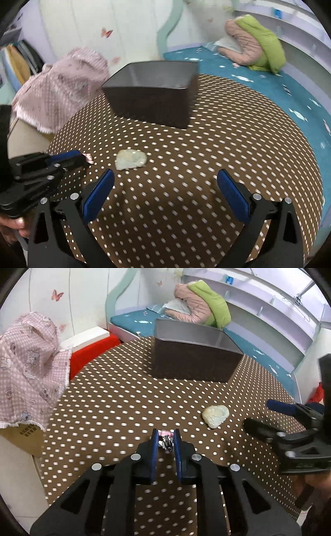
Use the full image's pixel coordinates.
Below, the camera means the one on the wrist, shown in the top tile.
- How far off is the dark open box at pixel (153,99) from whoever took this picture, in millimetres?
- 160 millimetres
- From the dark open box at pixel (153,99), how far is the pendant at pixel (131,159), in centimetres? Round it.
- 8 centimetres
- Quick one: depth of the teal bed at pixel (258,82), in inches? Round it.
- 28 inches
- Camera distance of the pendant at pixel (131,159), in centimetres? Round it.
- 16 centimetres
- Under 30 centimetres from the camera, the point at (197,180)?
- yes
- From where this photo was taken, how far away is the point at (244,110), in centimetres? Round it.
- 19 centimetres
